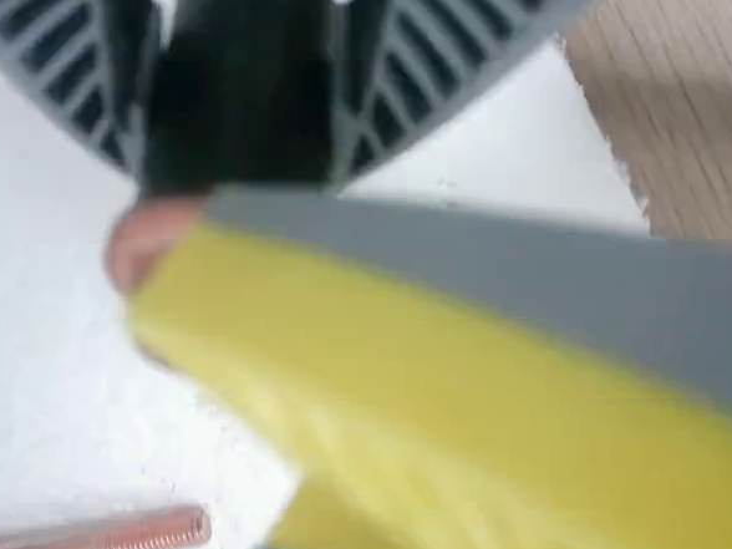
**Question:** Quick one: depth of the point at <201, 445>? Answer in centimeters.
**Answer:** About 24.5 centimeters.

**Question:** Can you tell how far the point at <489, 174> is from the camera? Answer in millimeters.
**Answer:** The point at <489, 174> sits about 317 millimeters away.

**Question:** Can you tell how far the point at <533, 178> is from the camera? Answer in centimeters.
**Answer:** Roughly 31.5 centimeters.

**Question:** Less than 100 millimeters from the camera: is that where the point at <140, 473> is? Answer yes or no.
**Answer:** no

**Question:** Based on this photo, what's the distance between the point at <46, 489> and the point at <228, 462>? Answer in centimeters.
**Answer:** Roughly 7.5 centimeters.

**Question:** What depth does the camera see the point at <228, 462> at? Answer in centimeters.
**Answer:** Estimated at 24.0 centimeters.

